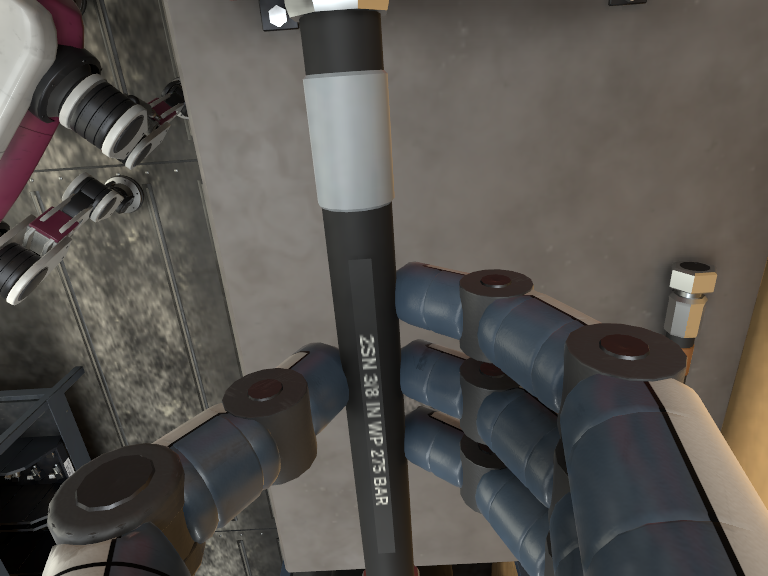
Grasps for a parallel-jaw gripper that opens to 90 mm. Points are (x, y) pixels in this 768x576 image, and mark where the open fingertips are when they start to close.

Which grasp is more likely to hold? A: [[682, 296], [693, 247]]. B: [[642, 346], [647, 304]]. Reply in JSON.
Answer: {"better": "A", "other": "misses"}

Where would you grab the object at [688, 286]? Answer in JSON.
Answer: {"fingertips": [[680, 295], [689, 248]]}

